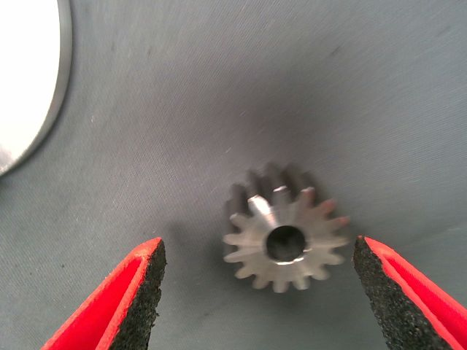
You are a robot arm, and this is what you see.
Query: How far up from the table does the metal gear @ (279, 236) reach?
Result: The metal gear @ (279, 236) rises 2.5 centimeters from the table.
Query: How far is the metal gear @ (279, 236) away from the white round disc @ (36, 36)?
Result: The real-world distance between the metal gear @ (279, 236) and the white round disc @ (36, 36) is approximately 10.6 centimeters.
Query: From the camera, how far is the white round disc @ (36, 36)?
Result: The distance between the camera and the white round disc @ (36, 36) comes out to 9.0 centimeters.
